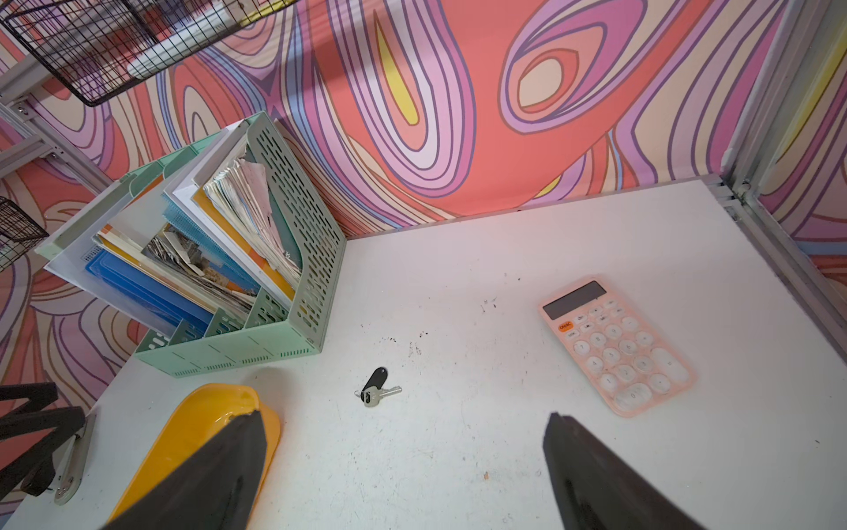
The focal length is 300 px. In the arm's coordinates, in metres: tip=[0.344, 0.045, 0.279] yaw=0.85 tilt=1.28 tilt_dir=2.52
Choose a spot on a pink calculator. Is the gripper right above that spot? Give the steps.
Pink calculator: pixel (636, 370)
Where the gripper would land: below the image
Gap right in the image ≈ 0.169 m
Gap up in the image ≈ 0.122 m
Image right, in the arm's axes = (cos(yaw), sin(yaw)) = (cos(0.85), sin(0.85)) = (0.660, 0.751)
Image up, in the arm's axes = (-sin(yaw), cos(yaw)) = (-0.751, 0.660)
Move = gap right * image right + gap up * image up = 0.169 * (0.660, 0.751) + 0.122 * (-0.751, 0.660) = (0.020, 0.207) m
Goal = tip + move = (0.344, 0.045) + (0.020, 0.207) = (0.364, 0.252) m
Distance to move = sqrt(0.020^2 + 0.207^2) = 0.208 m
Lined up (within 0.02 m)? 0.208 >= 0.02, so no
